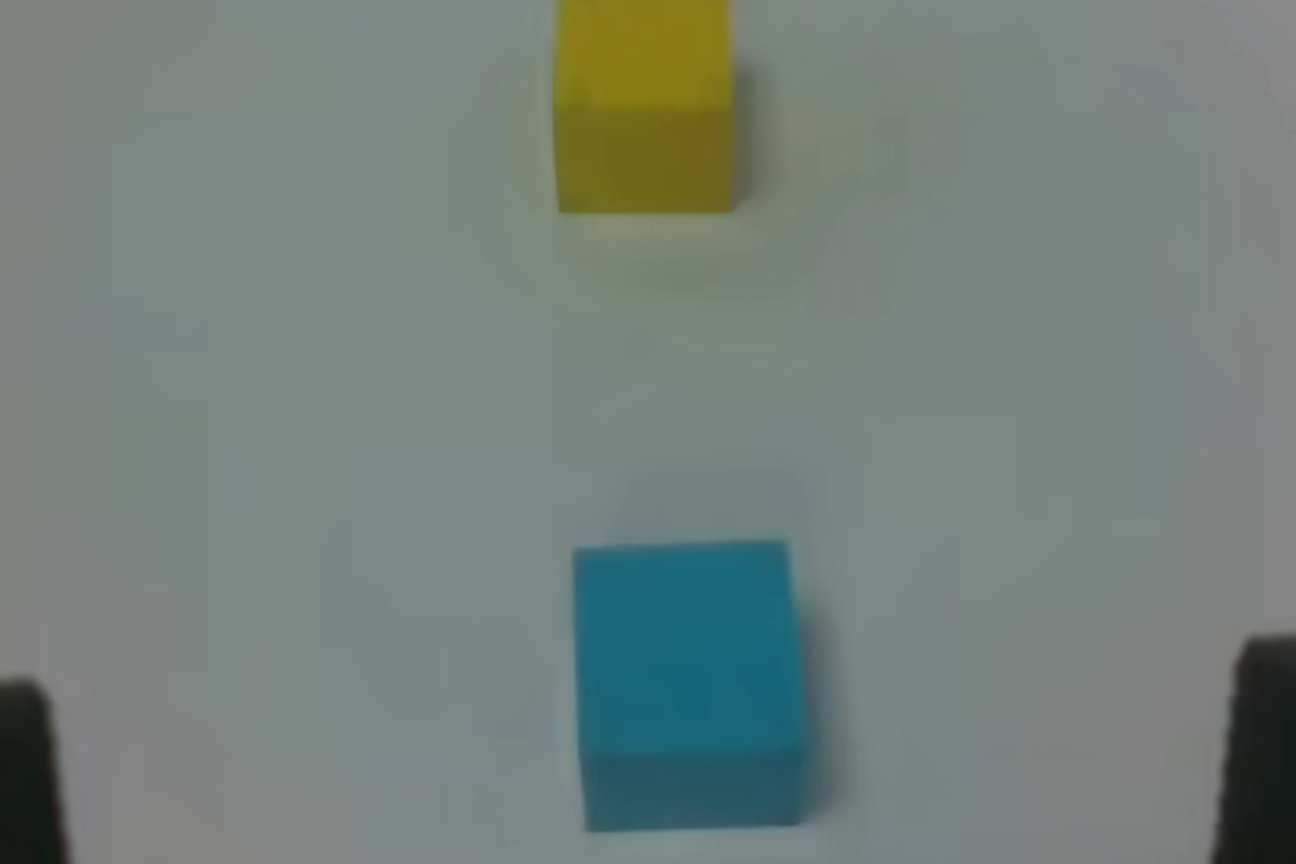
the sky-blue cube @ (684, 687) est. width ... 0.040 metres
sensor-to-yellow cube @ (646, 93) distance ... 0.426 metres
